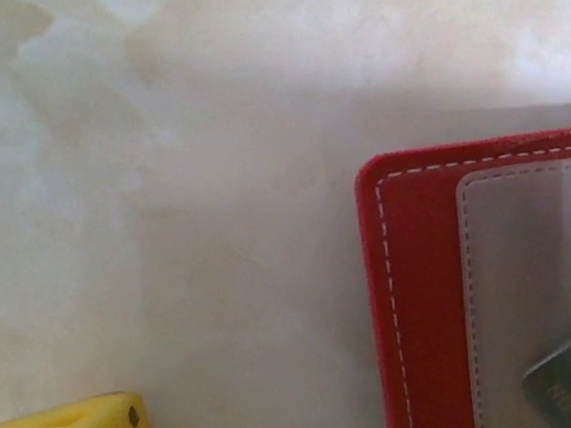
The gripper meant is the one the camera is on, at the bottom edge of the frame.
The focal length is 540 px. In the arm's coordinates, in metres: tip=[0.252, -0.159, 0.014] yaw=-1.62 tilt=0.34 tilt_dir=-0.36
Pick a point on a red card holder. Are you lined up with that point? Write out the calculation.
Red card holder: at (418, 306)
Where the gripper would land: (363, 412)
Error right in the picture ~ 0.008 m
Error up in the picture ~ 0.022 m
Picture right, in the arm's axes = (cos(yaw), sin(yaw)) = (cos(-1.62), sin(-1.62)) = (-0.049, -0.999)
Picture up, in the arm's axes = (-sin(yaw), cos(yaw)) = (0.999, -0.049)
Move = error right * picture right + error up * picture up = 0.008 * (-0.049, -0.999) + 0.022 * (0.999, -0.049) = (0.022, -0.009) m
New position = tip + move = (0.252, -0.159) + (0.022, -0.009) = (0.274, -0.168) m
Length of the move = sqrt(0.022**2 + (-0.009)**2) = 0.024 m
Lined up (within 0.02 m)? 0.024 >= 0.02, so no
